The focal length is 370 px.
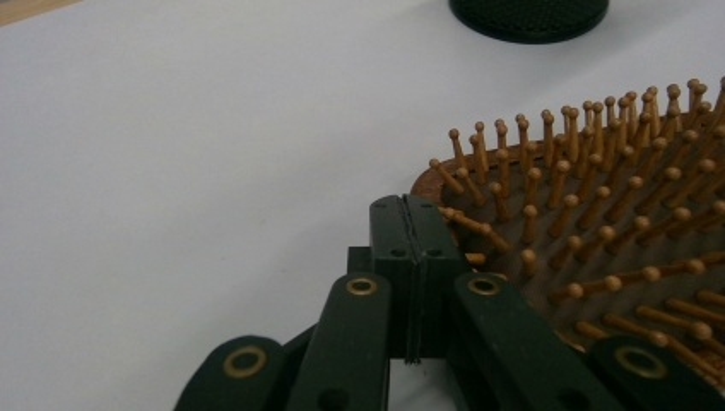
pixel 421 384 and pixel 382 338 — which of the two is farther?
pixel 421 384

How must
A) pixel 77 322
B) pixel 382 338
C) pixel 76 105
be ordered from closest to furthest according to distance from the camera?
1. pixel 382 338
2. pixel 77 322
3. pixel 76 105

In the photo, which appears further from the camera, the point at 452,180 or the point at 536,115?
the point at 536,115

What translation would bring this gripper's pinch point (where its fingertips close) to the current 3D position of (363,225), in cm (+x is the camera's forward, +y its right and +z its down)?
(2.3, -1.0, 0.0)

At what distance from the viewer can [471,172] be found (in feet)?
0.36

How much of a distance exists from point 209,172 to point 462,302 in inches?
4.99

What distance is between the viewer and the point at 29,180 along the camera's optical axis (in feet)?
0.53

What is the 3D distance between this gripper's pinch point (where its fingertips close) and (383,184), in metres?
0.04

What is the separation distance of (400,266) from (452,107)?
113mm

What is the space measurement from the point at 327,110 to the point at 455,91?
2.36 inches

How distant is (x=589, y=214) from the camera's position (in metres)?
0.09

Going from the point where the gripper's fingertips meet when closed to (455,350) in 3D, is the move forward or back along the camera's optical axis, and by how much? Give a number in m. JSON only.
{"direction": "back", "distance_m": 0.040}

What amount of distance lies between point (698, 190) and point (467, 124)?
8.3 cm

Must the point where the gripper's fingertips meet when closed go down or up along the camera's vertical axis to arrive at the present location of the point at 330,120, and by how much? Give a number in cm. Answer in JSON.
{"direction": "up", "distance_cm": 4.5}

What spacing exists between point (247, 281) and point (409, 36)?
0.15m

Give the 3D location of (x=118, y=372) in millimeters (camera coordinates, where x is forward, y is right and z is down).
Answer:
(114, -76, 52)

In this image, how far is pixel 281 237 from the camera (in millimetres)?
136

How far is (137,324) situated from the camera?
0.12 metres

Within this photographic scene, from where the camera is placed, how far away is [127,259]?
136mm

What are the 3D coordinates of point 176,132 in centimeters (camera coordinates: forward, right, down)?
(17.1, -8.6, -3.4)

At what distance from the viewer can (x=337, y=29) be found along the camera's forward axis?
206 mm

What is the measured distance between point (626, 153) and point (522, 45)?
0.11 metres

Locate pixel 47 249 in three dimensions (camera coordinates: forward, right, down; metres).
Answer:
(0.141, -0.122, 0.017)

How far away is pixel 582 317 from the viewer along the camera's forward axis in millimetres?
86

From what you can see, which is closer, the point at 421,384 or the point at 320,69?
the point at 421,384

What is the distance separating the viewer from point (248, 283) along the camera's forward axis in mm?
127

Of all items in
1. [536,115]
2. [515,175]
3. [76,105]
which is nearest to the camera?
[515,175]
